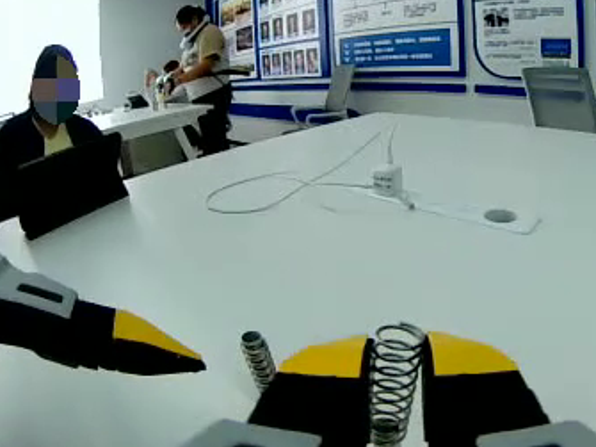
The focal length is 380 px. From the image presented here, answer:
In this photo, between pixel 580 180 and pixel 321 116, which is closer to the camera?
pixel 580 180

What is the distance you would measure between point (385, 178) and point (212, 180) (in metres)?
0.347

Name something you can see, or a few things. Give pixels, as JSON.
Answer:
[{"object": "spring", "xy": [395, 383]}]

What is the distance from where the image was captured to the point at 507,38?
66.57 inches

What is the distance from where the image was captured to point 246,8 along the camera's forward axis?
3.604 metres

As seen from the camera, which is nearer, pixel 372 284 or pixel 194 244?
pixel 372 284

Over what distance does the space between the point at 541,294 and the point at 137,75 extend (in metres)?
4.839

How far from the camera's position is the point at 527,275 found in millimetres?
290

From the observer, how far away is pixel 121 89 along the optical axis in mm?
4088

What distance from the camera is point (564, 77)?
44.26 inches

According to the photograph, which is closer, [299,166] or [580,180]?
[580,180]

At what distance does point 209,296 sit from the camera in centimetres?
34.9

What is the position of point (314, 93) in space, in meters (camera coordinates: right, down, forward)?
(0.116, -1.145, 3.196)

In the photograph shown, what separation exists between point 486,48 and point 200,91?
1.947 meters

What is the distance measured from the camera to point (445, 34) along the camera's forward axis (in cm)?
200.6

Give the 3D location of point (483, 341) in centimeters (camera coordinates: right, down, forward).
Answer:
(12.5, 8.9, 23.6)

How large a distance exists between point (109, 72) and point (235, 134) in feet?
6.027

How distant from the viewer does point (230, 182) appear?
0.676 meters
